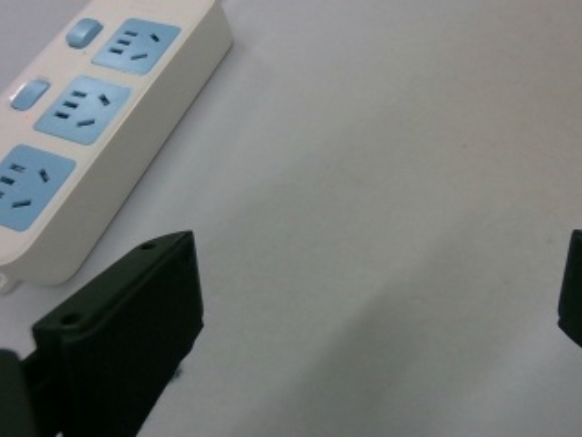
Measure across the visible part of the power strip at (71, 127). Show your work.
Actual size ≈ 7.7 cm
Edges: (10, 85), (141, 175)
Size in the image = sqrt((141 - 10)^2 + (175 - 85)^2) = 159 px
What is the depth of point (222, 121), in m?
0.208
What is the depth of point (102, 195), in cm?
17.2
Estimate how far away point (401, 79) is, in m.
0.212
